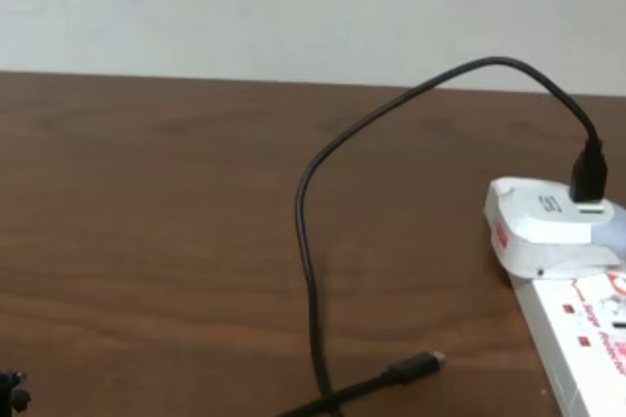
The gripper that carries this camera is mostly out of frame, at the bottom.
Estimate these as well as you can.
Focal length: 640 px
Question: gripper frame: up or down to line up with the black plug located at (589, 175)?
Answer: down

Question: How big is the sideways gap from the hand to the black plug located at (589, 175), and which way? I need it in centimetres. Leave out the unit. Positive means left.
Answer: -15.1

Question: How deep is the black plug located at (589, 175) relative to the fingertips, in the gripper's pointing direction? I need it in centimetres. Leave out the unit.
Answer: 23.5

